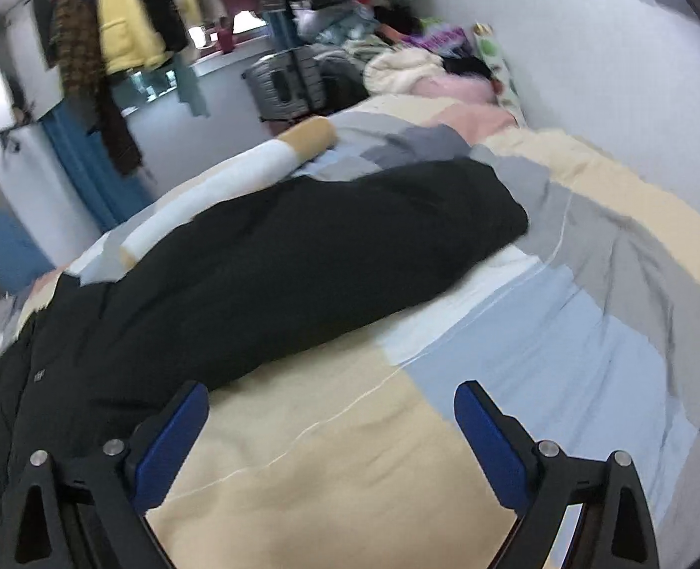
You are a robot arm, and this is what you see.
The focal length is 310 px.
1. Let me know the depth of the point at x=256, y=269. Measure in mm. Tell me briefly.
Roughly 226 millimeters from the viewpoint.
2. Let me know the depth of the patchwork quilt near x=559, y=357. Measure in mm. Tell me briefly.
Roughly 182 millimeters from the viewpoint.
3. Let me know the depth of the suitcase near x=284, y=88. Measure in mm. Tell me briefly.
Roughly 1390 millimeters from the viewpoint.
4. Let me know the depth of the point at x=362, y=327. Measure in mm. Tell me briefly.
Roughly 248 millimeters from the viewpoint.
